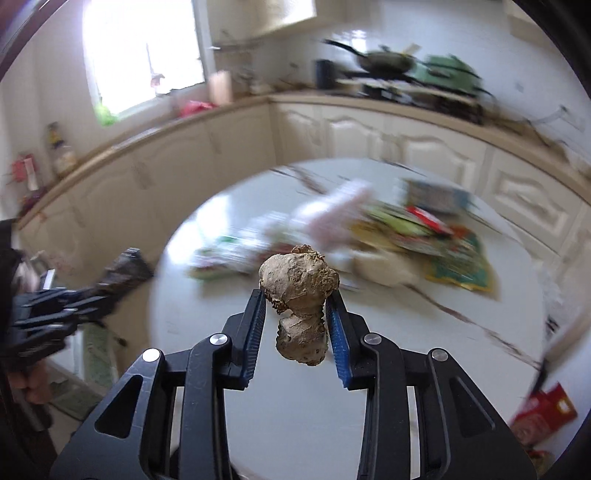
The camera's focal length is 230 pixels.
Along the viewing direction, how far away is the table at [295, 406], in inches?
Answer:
Looks like 5.8 in.
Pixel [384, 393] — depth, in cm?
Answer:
Pixel [384, 393] sits about 4.9 cm away.
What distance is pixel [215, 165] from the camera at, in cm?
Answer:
I'd estimate 126.5 cm.
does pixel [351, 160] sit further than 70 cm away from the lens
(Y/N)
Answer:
N.
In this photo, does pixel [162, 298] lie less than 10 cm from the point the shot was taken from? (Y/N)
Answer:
N.
